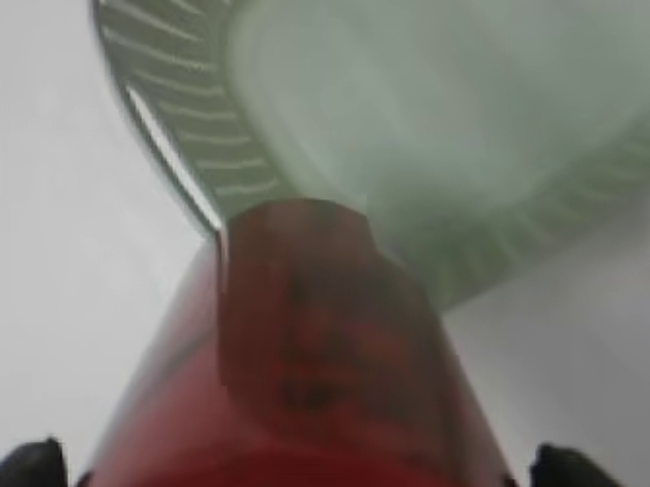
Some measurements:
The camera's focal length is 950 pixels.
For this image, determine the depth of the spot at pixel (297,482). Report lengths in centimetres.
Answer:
8.4 cm
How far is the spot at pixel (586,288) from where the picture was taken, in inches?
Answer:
13.3 in
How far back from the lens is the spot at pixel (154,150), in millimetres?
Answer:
276 mm
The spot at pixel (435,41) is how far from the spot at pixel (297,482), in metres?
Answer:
0.282 m
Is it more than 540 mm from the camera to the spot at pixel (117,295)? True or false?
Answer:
false
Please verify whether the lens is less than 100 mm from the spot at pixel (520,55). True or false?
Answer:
false
